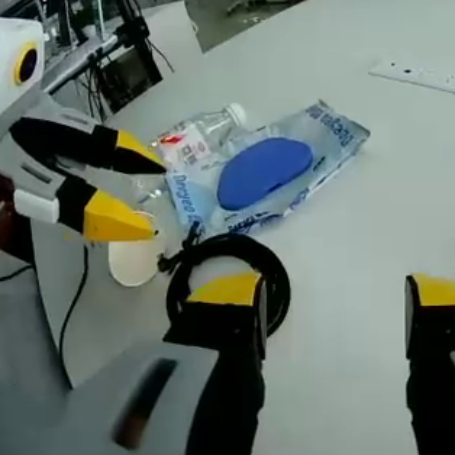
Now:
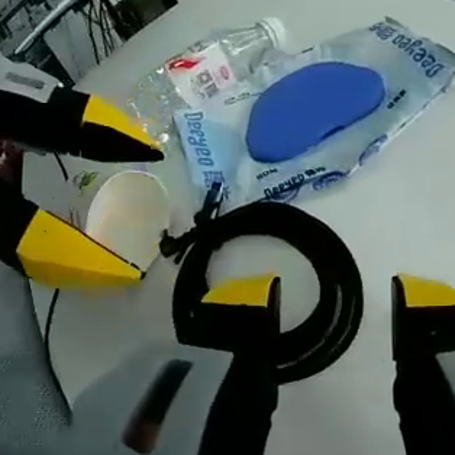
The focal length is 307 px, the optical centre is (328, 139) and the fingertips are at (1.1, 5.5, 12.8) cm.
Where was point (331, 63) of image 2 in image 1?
[277, 138]
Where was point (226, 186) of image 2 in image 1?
[203, 225]
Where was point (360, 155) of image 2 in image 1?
[291, 203]
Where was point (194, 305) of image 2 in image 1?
[183, 302]
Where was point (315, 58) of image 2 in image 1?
[266, 135]
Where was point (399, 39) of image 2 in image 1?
[325, 118]
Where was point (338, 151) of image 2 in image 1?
[278, 200]
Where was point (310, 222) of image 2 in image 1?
[260, 247]
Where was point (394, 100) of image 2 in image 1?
[318, 164]
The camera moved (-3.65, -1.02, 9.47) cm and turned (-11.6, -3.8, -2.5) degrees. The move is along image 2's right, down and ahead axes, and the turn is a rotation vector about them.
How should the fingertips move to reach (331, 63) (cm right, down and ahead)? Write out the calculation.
Match in image 1: (277, 138)
Lens distortion: small
Without the rotation = (277, 138) rotated by (11.6, 3.8, 2.5) degrees = (298, 73)
Parallax in x = 298 - 331 = -33 px
Pixels from centre = 298 - 328 = -30 px
Depth = (focal length * move right - pixels from centre * move ahead) / parallax = (307 * (-3.65) - (-30) * 9.47) / (-33) = (-1120.55 - (-284.1)) / (-33) = -836.45 / (-33) = 25.3 cm
Right of the camera ≈ 0.2 cm
Down from the camera ≈ -6.5 cm
From the fingertips = (right, down, depth) - fingertips = (0.2, -6.5, 25.3) - (1.1, 5.5, 12.8) = (-0.9, -12.0, 12.5) cm
Between the fingers? no
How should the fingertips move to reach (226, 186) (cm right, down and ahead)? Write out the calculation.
Match in image 1: (203, 225)
Lens distortion: too large to triangulate
Estimated depth ≈ 19.8 cm
Right of the camera ≈ -6.9 cm
Down from the camera ≈ 3.1 cm
From the fingertips = (right, down, depth) - fingertips = (-6.9, 3.1, 19.8) - (1.1, 5.5, 12.8) = (-8.0, -2.4, 7.0) cm
Between the fingers? no
